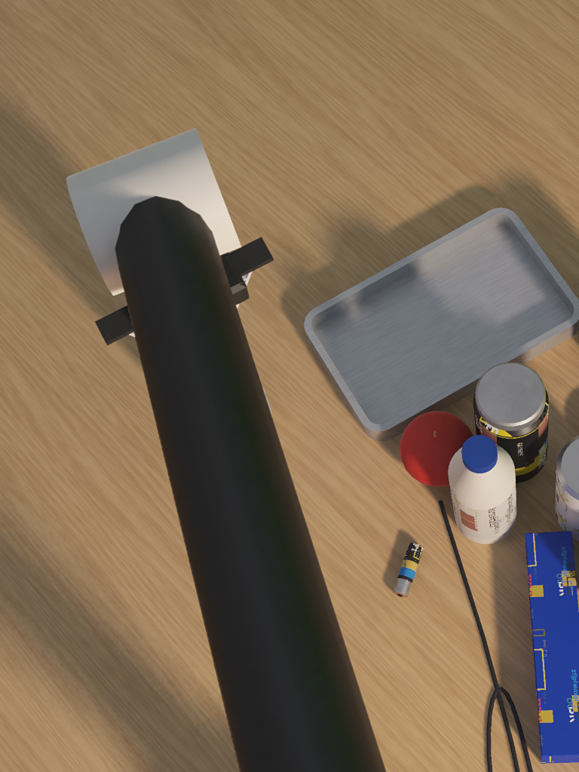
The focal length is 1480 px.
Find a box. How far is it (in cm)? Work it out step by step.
Location: (555, 642)
Endpoints: (548, 532), (565, 762)
Size in the image = √((565 - 548)² + (762 - 532)²) = 231 px
Real size ≈ 20.2 cm
Distance from the camera = focal length · real size / size in the image = 1480 · 20.2 / 231 = 129.4 cm
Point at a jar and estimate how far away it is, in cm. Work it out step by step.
Location: (514, 415)
Endpoints: (475, 422), (547, 422)
Size in the image = 547 - 475 = 72 px
Real size ≈ 6.3 cm
Distance from the camera = focal length · real size / size in the image = 1480 · 6.3 / 72 = 129.5 cm
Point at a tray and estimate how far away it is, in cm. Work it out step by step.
Location: (442, 322)
Endpoints: (335, 383), (550, 261)
Size in the image = √((550 - 335)² + (383 - 261)²) = 247 px
Real size ≈ 24.5 cm
Distance from the camera = focal length · real size / size in the image = 1480 · 24.5 / 247 = 146.8 cm
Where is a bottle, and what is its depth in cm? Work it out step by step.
Location: (483, 490)
Endpoints: (451, 493), (515, 485)
Size in the image = √((515 - 451)² + (493 - 485)²) = 64 px
Real size ≈ 5.6 cm
Distance from the camera = focal length · real size / size in the image = 1480 · 5.6 / 64 = 129.5 cm
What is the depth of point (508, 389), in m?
1.284
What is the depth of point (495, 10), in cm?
162.0
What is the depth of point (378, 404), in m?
1.454
